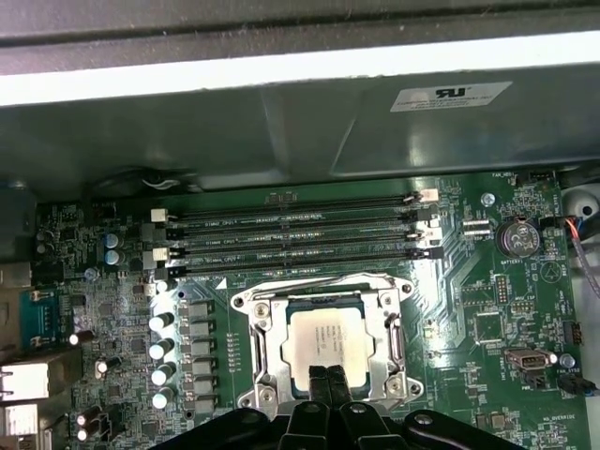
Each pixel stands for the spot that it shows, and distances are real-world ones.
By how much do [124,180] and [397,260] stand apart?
0.147 m

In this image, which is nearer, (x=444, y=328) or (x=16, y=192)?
(x=16, y=192)

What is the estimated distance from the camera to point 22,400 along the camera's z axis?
6.96 inches

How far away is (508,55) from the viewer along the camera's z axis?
0.064 meters

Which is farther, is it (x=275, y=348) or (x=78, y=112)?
(x=275, y=348)

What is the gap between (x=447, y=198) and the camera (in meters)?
0.213

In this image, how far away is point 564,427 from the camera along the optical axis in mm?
206

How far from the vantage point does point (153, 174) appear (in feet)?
0.591

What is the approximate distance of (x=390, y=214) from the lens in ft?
0.686

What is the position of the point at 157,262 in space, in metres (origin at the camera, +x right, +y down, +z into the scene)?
(-0.075, 0.017, 0.196)

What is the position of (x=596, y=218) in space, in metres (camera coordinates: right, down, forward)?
(0.181, -0.007, 0.223)

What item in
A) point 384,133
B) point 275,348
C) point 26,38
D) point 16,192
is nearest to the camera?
point 26,38

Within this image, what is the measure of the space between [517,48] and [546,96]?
2.40 inches

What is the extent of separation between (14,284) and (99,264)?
0.040 meters

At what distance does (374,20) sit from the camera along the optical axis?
0.064 metres

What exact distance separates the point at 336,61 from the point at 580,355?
250mm

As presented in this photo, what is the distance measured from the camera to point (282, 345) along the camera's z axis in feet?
0.659

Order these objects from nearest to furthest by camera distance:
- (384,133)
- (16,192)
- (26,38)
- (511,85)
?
(26,38) < (511,85) < (384,133) < (16,192)

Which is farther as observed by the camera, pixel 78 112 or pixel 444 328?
pixel 444 328

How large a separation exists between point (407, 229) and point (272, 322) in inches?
3.58

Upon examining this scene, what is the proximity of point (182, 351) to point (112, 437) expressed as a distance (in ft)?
0.179

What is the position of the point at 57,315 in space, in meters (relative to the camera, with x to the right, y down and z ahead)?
(-0.135, 0.048, 0.205)

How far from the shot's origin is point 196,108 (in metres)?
0.108
